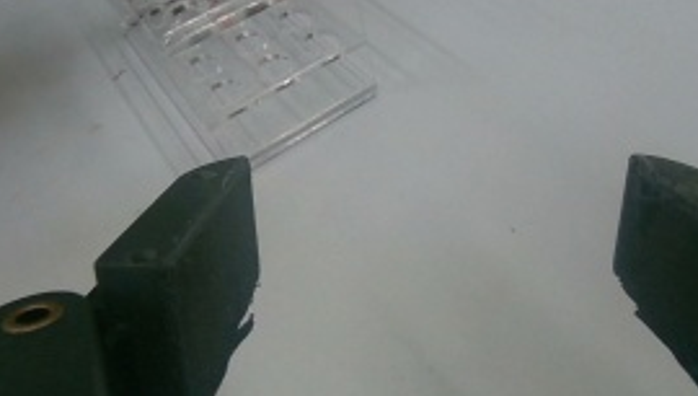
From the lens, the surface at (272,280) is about 0.220 meters away.
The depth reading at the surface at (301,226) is 0.233 meters.
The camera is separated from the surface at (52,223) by 0.262 meters.
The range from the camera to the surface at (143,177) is 0.269 meters.
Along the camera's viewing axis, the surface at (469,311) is 0.194 meters out.
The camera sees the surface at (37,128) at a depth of 0.307 meters.
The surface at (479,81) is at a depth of 0.265 meters.
